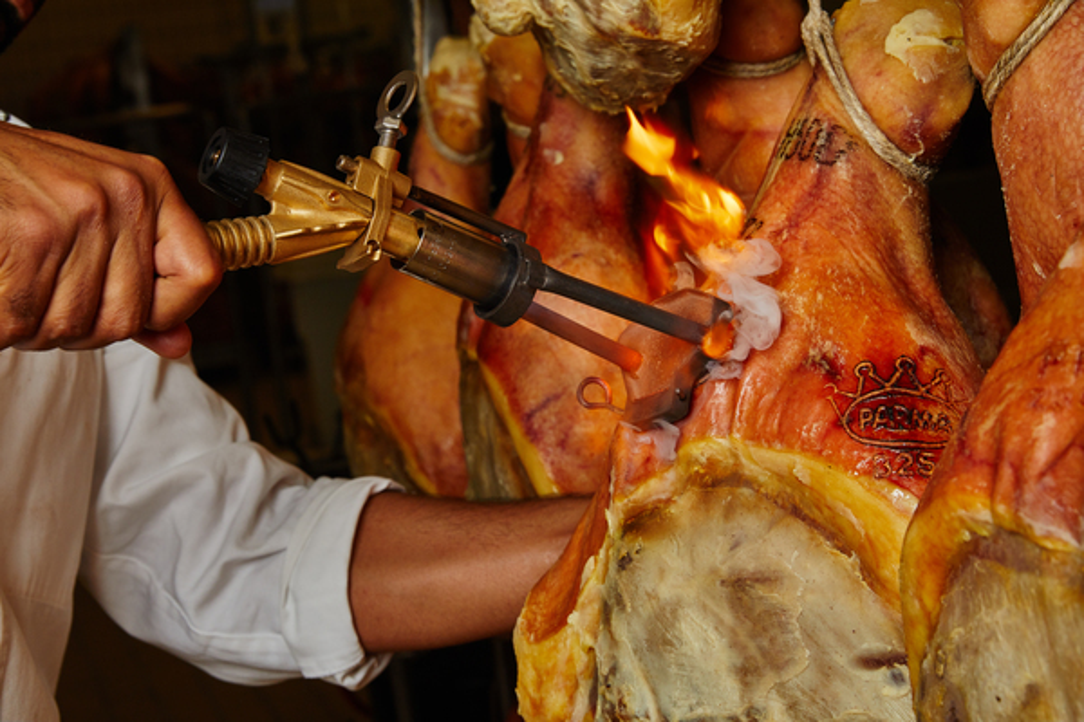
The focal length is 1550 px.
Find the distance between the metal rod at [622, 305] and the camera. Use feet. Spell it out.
three feet
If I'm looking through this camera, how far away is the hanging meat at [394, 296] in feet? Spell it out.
five feet
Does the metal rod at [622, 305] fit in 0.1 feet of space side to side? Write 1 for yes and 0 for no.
1
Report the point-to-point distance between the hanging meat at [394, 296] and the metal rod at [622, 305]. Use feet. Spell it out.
two feet
